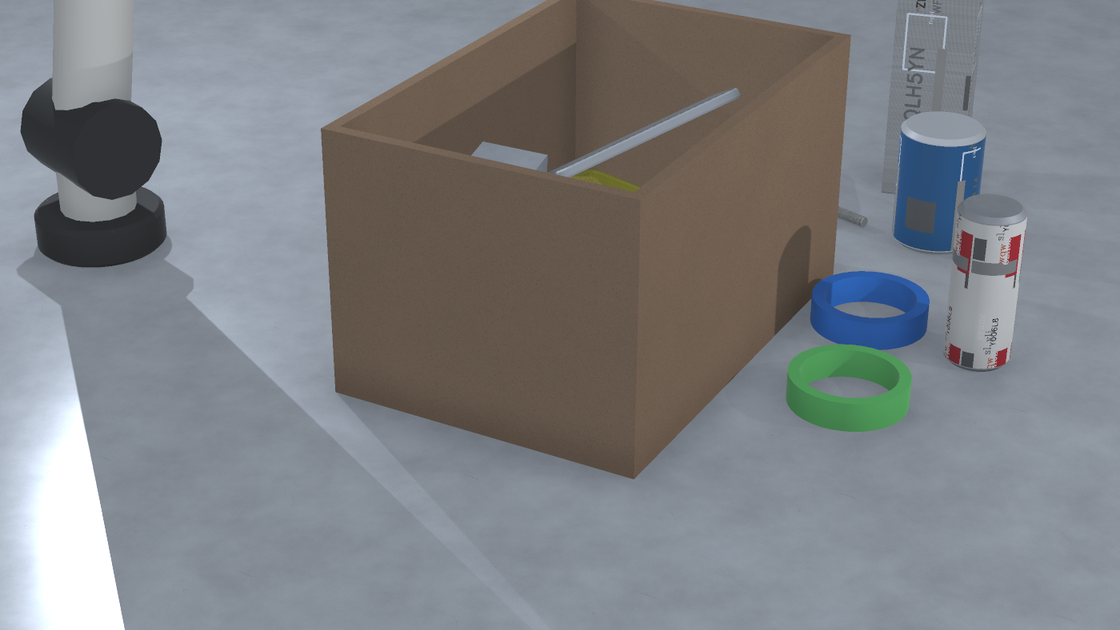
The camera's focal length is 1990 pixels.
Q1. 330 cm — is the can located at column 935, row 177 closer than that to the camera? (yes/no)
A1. Yes

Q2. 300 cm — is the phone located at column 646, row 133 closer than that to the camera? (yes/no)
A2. Yes

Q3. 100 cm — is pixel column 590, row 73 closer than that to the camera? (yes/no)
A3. No

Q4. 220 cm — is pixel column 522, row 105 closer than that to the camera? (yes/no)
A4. Yes

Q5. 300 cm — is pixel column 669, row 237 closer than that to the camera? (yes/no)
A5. Yes

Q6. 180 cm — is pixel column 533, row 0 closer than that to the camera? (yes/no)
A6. No

